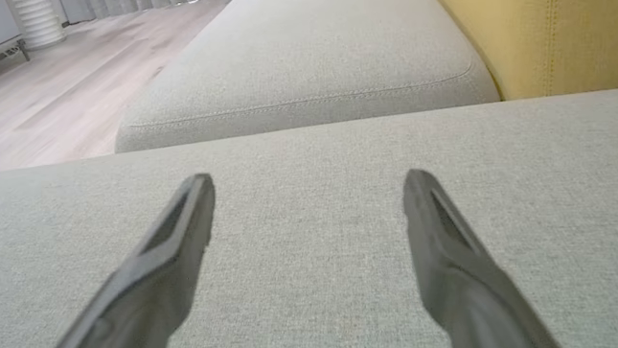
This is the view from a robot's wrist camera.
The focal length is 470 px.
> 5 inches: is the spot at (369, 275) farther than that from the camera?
Yep.
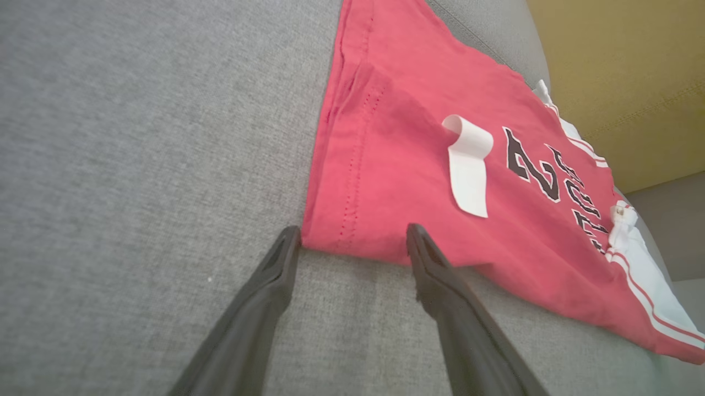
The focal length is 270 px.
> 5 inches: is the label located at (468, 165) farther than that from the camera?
Yep.
